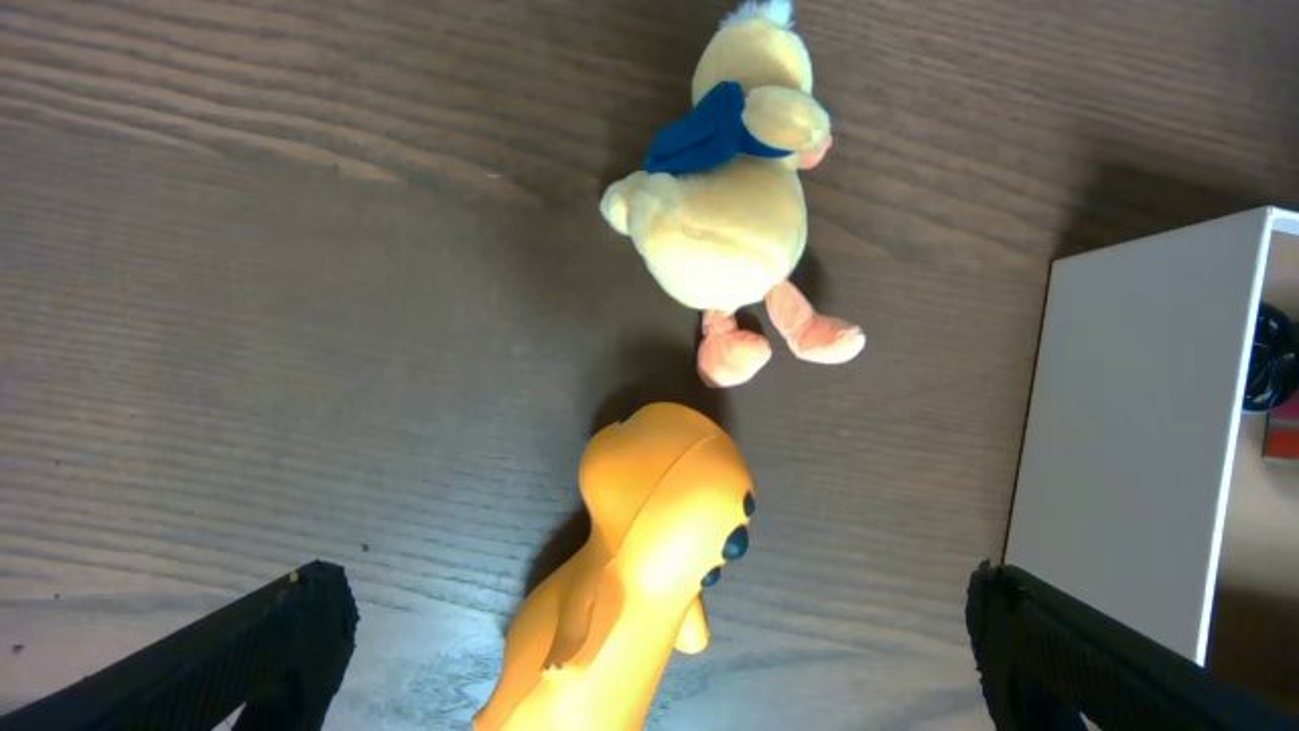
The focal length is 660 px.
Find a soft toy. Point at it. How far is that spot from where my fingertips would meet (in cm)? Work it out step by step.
Where the fingertips would meet: pixel (648, 600), depth ≈ 9.5 cm
Soft toy: pixel (711, 212), depth ≈ 23.5 cm
Ahead = object depth - fingertip depth = 23.5 - 9.5 = 14.0 cm
Right of the fingertips ≈ 2.1 cm
Down from the fingertips ≈ -8.9 cm
Distance = √(ahead² + right² + down²) = √(14.0² + 2.1² + (-8.9)²) = 16.7 cm
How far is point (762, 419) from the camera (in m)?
0.298
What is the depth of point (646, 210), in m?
0.236
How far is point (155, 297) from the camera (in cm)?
26.9
